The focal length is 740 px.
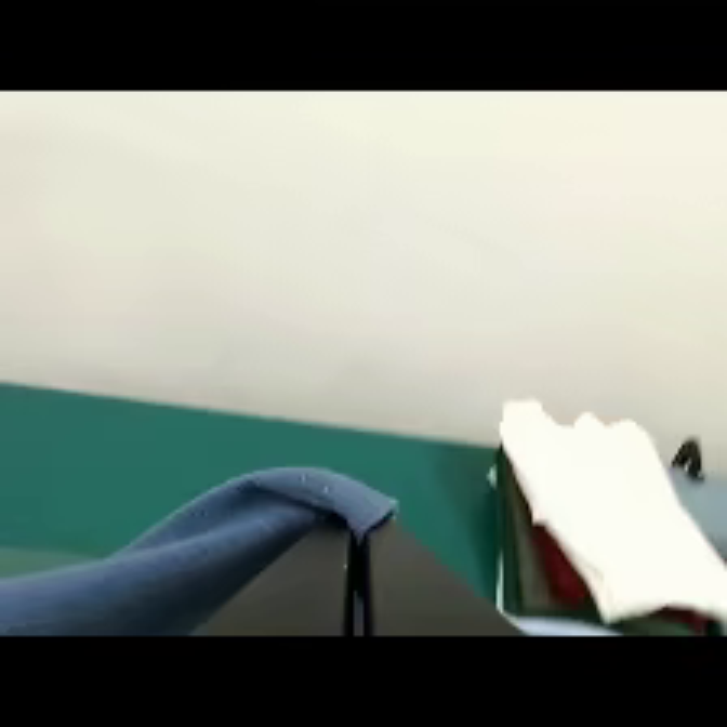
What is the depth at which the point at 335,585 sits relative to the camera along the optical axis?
0.395 ft

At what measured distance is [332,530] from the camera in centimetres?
14.6

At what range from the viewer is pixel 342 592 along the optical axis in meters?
0.12
